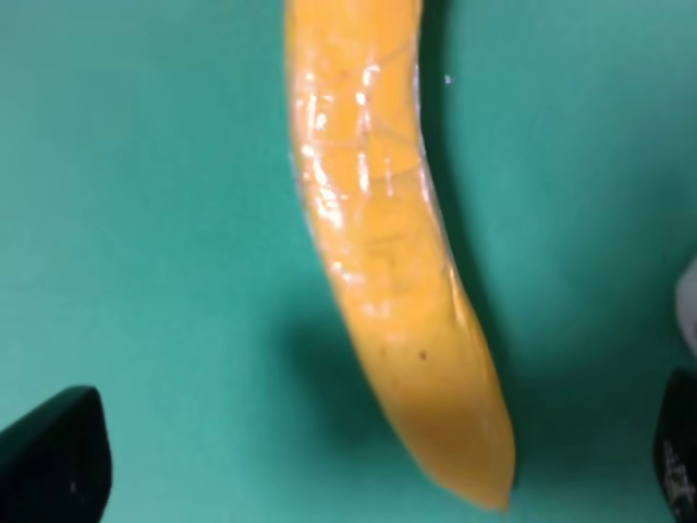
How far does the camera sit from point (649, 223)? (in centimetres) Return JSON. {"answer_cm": 19}
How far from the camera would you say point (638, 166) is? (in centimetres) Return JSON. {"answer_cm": 19}
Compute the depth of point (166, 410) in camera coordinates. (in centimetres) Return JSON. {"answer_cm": 20}
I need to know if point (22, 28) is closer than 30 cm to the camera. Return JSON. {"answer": true}
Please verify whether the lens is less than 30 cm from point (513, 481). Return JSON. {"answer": true}
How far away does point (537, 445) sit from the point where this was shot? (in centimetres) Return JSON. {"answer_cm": 20}
